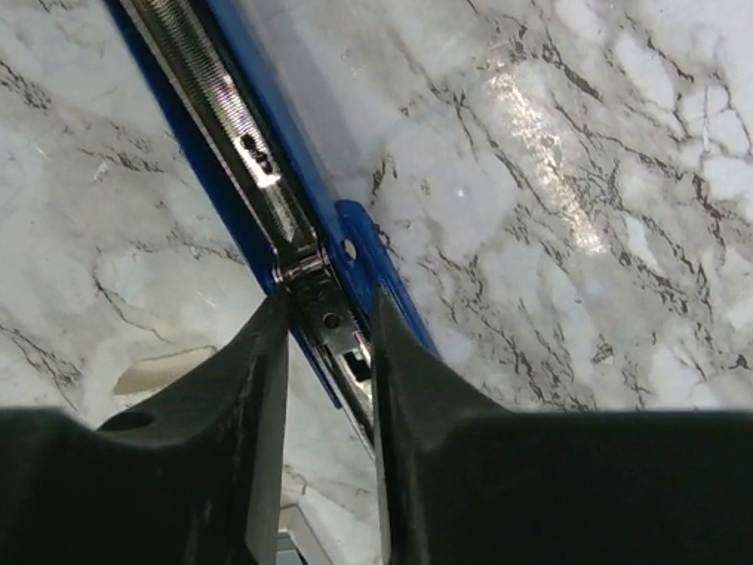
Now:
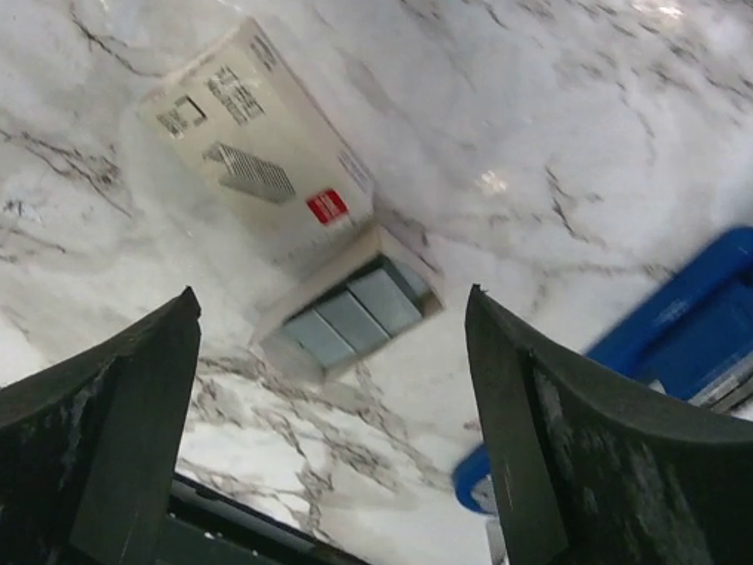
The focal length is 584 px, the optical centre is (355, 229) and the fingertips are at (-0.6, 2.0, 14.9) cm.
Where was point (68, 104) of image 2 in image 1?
[62, 322]
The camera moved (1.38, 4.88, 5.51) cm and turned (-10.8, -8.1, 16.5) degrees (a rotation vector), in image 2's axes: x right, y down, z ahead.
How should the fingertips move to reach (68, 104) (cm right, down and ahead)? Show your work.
Match in image 1: (62, 322)
Lens distortion: small
Corrected for the turn = (62, 322) rotated by (10.8, 8.1, -16.5) degrees = (183, 272)
Parallax in y = 272 - 104 = 168 px
Pixels from centre = 272 - 229 = 43 px
Depth = (focal length * move down - pixels from centre * move ahead) / parallax = (584 * 4.88 - 43 * 5.51) / 168 = (2849.92 - 236.93) / 168 = 2612.99 / 168 = 15.6 cm
Right of the camera = (x - centre x) * depth / focal length = (68 - 355) * 15.6 / 584 = -7.7 cm
Down from the camera = (y - centre y) * depth / focal length = (104 - 229) * 15.6 / 584 = -3.3 cm
From the fingertips = (right, down, depth) - fingertips = (-7.7, -3.3, 15.6) - (-0.6, 2.0, 14.9) = (-7.1, -5.3, 0.7) cm
If I closed now, would that point be between the fingertips? no
